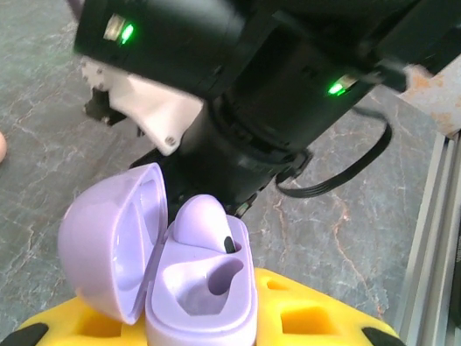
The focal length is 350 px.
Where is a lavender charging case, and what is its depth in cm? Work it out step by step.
Pixel: (126, 264)
Endpoints: (63, 266), (252, 266)
Size in the image = 252 - 63 = 189 px
True size ≈ 3.8 cm
Distance from the camera = focal length × true size / size in the image = 350 × 3.8 / 189 = 7.0 cm
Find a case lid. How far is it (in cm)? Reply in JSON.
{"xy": [112, 229], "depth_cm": 5.9}
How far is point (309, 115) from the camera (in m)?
0.15
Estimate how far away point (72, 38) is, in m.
0.43
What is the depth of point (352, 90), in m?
0.14
